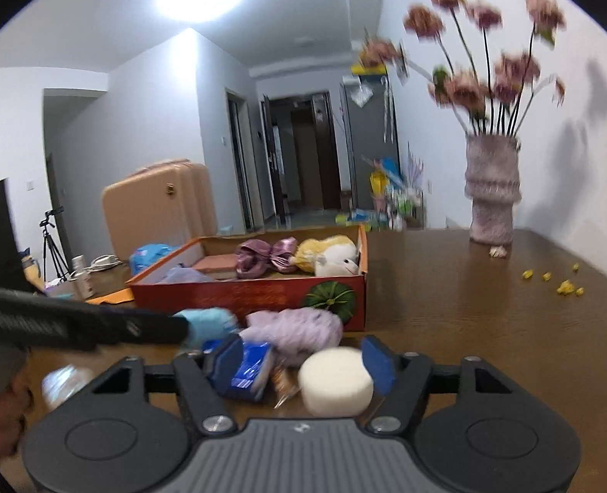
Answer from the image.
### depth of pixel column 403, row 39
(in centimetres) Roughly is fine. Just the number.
163

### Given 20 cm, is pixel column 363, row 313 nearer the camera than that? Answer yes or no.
No.

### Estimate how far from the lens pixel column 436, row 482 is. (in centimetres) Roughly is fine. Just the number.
3

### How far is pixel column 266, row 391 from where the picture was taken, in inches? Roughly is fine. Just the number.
9

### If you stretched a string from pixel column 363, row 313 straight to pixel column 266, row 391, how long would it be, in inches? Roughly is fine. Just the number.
5

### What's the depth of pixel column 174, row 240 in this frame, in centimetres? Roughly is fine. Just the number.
64

